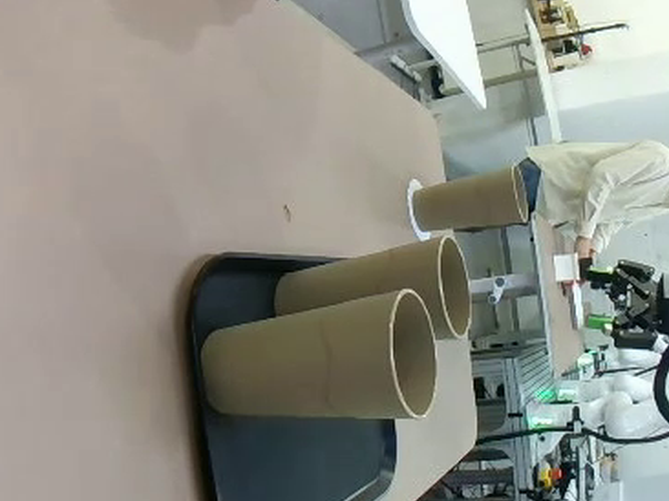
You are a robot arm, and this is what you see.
Ranking the point at (97, 454) and the point at (426, 448) by depth, the farther comes out as the point at (426, 448).
Between the point at (161, 443) and the point at (563, 17), the one that comes first in depth is the point at (161, 443).
From the lens, the point at (200, 277) is about 48.3 cm away.
